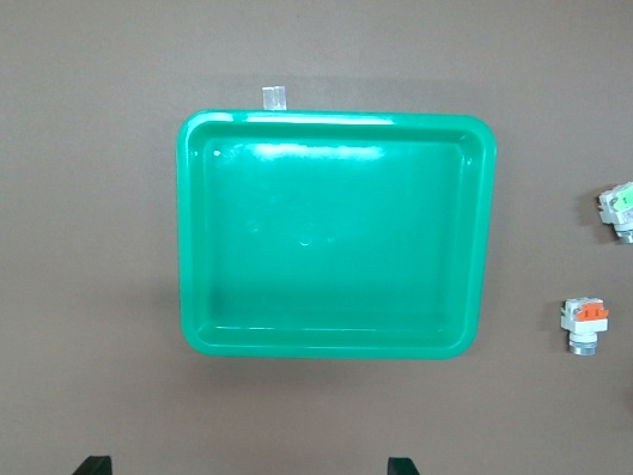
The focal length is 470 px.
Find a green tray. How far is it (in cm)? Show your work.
Pixel: (333, 227)
Opposite edges: (178, 232), (486, 237)
Size in the image = √((486 − 178)² + (237 − 232)²) = 308 px
Real size ≈ 33.2 cm
Depth = focal length × real size ÷ size in the image = 470 × 33.2 ÷ 308 = 50.7 cm
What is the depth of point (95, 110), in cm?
49.5
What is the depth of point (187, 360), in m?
0.560
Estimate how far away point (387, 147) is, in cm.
50.6
